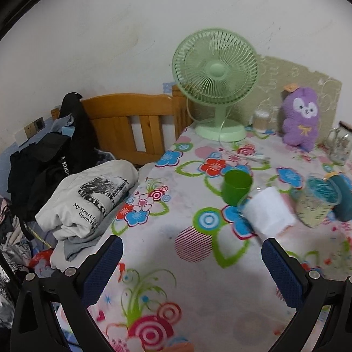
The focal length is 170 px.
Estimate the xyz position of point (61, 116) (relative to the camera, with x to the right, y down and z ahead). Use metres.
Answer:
(-0.677, -0.360, 0.767)

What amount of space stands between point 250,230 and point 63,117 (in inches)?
39.33

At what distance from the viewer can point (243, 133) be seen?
0.499 m

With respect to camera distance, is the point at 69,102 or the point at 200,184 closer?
the point at 200,184

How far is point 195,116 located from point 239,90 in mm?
295

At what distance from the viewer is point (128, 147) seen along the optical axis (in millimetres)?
835

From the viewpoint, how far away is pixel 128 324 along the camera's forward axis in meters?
0.142

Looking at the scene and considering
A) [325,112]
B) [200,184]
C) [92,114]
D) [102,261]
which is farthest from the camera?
[92,114]

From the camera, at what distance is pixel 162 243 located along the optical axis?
0.787 feet

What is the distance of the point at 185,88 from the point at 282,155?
330mm

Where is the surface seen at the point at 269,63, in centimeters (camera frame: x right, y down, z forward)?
(30.5, -39.8, 40.9)

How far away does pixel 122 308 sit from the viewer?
15.9 centimetres

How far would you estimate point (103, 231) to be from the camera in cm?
41.1

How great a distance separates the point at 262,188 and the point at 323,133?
0.461m

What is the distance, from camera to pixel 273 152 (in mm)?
423

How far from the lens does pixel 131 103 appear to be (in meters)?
0.660

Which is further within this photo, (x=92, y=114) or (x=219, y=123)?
(x=92, y=114)
